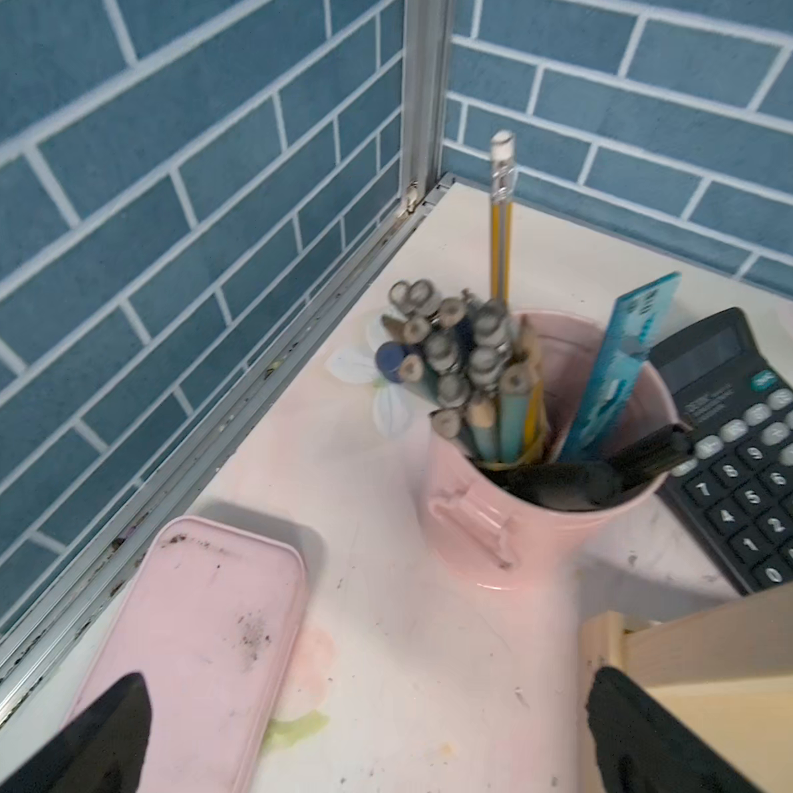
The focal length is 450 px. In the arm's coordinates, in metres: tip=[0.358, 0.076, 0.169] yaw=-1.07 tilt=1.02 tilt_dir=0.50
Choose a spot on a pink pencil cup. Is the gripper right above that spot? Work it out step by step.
Pink pencil cup: at (501, 539)
Spot straight below the gripper: (369, 702)
Offset right in the image ≈ 0.053 m
Offset up in the image ≈ 0.051 m
Image right, in the arm's axes = (cos(yaw), sin(yaw)) = (cos(-1.07), sin(-1.07)) = (0.480, -0.877)
Image up, in the arm's axes = (-sin(yaw), cos(yaw)) = (0.877, 0.480)
Move = offset right * image right + offset up * image up = 0.053 * (0.480, -0.877) + 0.051 * (0.877, 0.480) = (0.070, -0.022) m
New position = tip + move = (0.358, 0.076) + (0.070, -0.022) = (0.428, 0.054) m
Length of the move = sqrt(0.070^2 + (-0.022)^2) = 0.073 m
Lined up (within 0.02 m)? 0.073 >= 0.02, so no
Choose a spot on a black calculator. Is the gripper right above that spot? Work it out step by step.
Black calculator: at (780, 500)
Spot straight below the gripper: (369, 702)
Offset right in the image ≈ 0.241 m
Offset up in the image ≈ 0.094 m
Image right, in the arm's axes = (cos(yaw), sin(yaw)) = (cos(-1.07), sin(-1.07)) = (0.480, -0.877)
Image up, in the arm's axes = (-sin(yaw), cos(yaw)) = (0.877, 0.480)
Move = offset right * image right + offset up * image up = 0.241 * (0.480, -0.877) + 0.094 * (0.877, 0.480) = (0.198, -0.166) m
New position = tip + move = (0.358, 0.076) + (0.198, -0.166) = (0.556, -0.090) m
Length of the move = sqrt(0.198^2 + (-0.166)^2) = 0.258 m
Lined up (within 0.02 m)? 0.258 >= 0.02, so no
